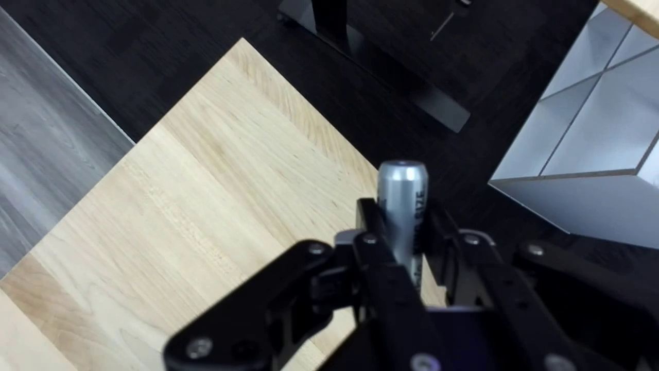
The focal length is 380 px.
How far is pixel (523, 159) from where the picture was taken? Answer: approx. 105.3 cm
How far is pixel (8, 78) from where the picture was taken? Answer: approx. 120.9 cm
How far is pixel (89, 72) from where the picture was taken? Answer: approx. 120.4 cm
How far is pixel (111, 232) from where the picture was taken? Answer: approx. 34.4 cm
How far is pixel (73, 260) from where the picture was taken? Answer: approx. 34.4 cm
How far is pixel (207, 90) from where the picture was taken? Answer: approx. 34.4 cm
